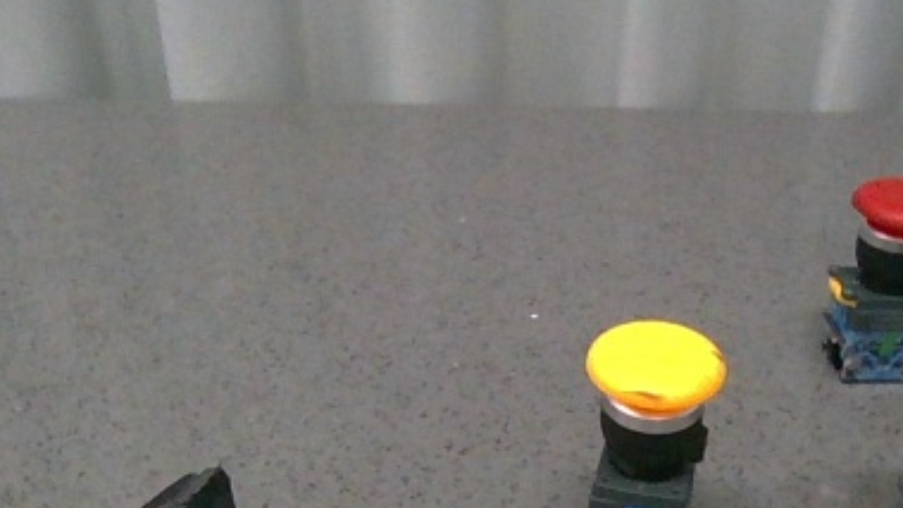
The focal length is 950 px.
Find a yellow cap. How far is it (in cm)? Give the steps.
Pixel: (654, 366)
Endpoints: (587, 368), (725, 368)
Apparent size = 725 - 587 = 138 px
Physical size: about 3.7 cm
Depth = focal length * physical size / apparent size = 950 * 3.7 / 138 = 25.5 cm
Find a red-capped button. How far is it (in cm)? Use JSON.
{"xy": [901, 206], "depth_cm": 35.3}
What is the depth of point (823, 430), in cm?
35.7
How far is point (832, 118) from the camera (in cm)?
67.3
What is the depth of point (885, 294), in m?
0.37
